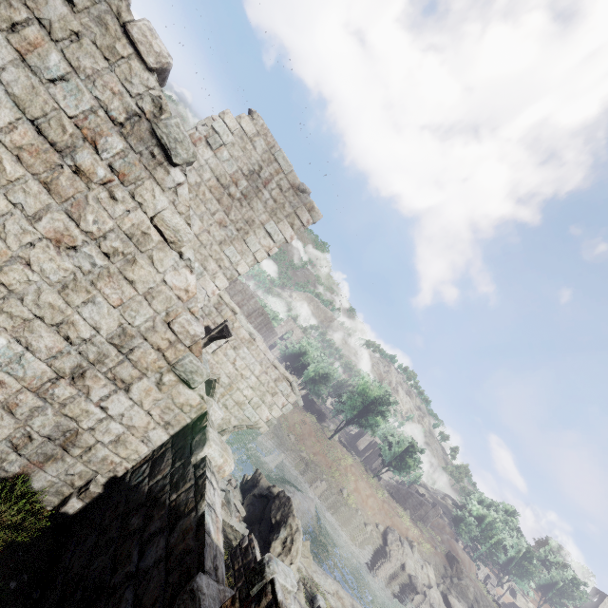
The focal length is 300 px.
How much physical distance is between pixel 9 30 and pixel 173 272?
3.82 m

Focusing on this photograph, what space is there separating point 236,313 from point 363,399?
39.5 m

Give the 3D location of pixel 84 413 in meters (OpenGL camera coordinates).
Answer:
(-4.07, -2.03, -5.63)

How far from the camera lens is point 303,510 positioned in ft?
84.6

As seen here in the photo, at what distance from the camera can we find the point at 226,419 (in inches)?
483

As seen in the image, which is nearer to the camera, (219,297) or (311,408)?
(219,297)

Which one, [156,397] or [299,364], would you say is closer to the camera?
[156,397]

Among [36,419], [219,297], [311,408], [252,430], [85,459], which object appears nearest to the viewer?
[36,419]

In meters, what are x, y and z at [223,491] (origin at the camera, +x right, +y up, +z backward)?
(-3.22, -7.53, -12.20)

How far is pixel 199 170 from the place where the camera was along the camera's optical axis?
9.87 meters

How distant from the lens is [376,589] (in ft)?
106

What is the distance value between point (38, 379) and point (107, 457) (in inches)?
79.7

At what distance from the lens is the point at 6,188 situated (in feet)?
14.7

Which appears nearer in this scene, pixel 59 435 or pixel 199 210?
pixel 59 435

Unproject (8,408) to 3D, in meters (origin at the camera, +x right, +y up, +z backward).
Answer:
(-5.00, -1.76, -5.13)

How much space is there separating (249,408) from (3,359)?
8.64m

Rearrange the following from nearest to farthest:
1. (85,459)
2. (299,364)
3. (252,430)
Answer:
(85,459)
(252,430)
(299,364)

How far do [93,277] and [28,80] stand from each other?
2881 mm

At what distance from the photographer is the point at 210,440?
18.2ft

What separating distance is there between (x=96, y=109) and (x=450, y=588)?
57.8 metres

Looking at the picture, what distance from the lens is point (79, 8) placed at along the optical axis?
4.36 m

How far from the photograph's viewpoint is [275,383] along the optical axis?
1271 centimetres

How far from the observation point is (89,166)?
4797 millimetres
